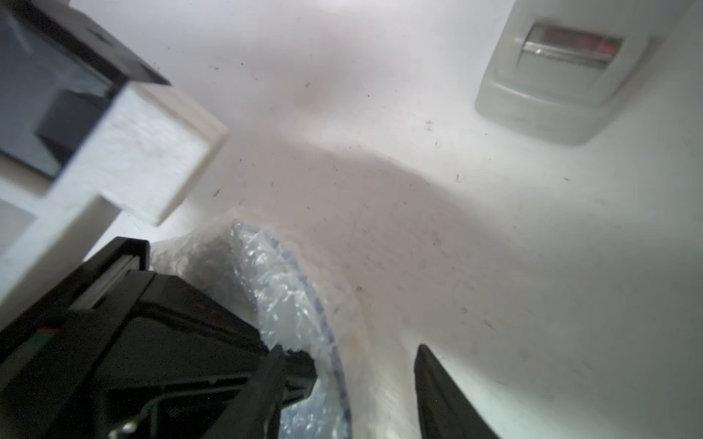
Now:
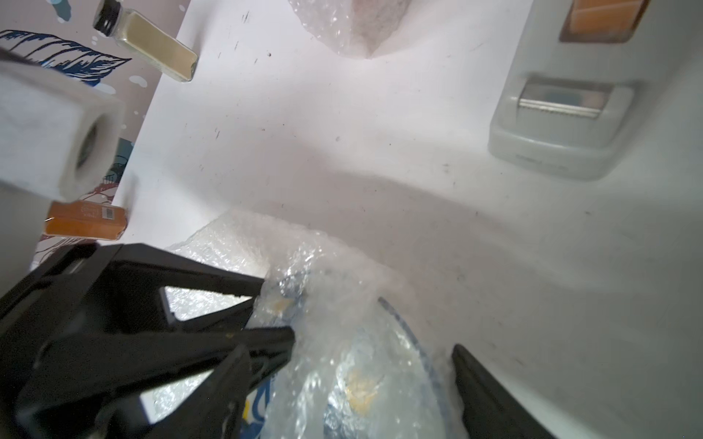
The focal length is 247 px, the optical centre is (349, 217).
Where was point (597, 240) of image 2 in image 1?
[573, 207]
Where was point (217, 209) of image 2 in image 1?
hidden
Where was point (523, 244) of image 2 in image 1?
[502, 209]
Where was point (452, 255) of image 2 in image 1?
[430, 220]
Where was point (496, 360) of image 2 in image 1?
[466, 323]
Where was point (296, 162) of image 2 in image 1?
[256, 110]
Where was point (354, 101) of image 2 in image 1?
[329, 42]
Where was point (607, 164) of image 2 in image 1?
[595, 128]
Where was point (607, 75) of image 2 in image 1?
[613, 26]
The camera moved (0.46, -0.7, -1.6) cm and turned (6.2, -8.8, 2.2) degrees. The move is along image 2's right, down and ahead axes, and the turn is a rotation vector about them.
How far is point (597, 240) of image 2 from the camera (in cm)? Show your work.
Match in image 1: (573, 207)
Lens distortion: small
With the camera's turn undone = (573, 207) rotated by (-6.2, 8.8, -2.2) degrees = (654, 223)
Parallax in x = 654 - 597 = 57 px
Pixels from centre = 654 - 349 = 305 px
Depth = (focal length * move right - pixels from centre * move ahead) / parallax = (247 * 0.46 - 305 * (-1.6)) / 57 = (113.62 - (-488)) / 57 = 601.62 / 57 = 10.6 cm
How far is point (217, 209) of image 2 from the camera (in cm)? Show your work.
Match in image 1: hidden, so can't triangulate
Depth ≈ 27.2 cm
